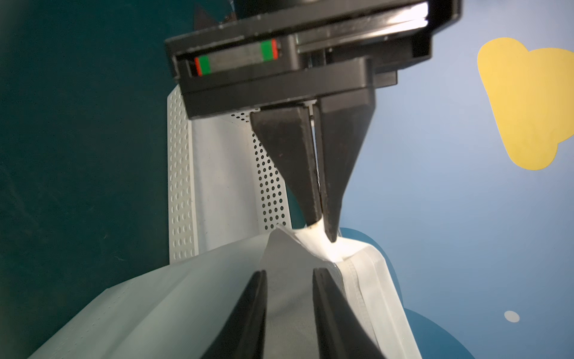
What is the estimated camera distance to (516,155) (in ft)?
1.410

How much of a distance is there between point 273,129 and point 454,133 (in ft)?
1.841

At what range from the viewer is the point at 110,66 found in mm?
308

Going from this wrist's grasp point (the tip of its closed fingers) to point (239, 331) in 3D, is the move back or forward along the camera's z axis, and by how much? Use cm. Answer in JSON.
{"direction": "back", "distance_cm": 3.2}

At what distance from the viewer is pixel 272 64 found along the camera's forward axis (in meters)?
0.076

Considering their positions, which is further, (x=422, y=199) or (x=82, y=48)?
(x=422, y=199)

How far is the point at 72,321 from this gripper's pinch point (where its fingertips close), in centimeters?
26.5

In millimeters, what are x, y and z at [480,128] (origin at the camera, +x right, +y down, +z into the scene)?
(441, -88, 455)

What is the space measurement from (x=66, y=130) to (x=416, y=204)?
0.669 metres

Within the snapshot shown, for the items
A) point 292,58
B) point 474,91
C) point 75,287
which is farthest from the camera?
point 474,91

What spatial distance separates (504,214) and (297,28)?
0.615 metres

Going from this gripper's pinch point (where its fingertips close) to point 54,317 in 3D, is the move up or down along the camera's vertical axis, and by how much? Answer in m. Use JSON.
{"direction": "down", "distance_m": 0.087}

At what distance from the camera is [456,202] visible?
47.6 centimetres

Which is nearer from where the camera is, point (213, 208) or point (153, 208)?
point (153, 208)

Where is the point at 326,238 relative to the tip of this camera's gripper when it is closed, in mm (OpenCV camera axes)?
(24, -11, 31)

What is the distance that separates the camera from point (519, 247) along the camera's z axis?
431mm

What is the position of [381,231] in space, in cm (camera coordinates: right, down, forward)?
(26.0, 15.5, 55.2)

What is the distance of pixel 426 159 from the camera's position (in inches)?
19.72

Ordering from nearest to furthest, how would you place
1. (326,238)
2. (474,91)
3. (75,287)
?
(326,238) → (75,287) → (474,91)

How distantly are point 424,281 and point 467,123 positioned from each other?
374 millimetres

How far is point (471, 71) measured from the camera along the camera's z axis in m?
0.461

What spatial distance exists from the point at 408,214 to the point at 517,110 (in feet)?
0.995

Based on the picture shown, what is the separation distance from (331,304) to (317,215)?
0.141ft

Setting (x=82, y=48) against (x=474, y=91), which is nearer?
(x=82, y=48)

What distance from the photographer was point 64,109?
24.9 centimetres

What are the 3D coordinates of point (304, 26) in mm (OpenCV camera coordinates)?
(7, -49, 73)

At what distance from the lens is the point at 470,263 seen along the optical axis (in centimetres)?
47.0
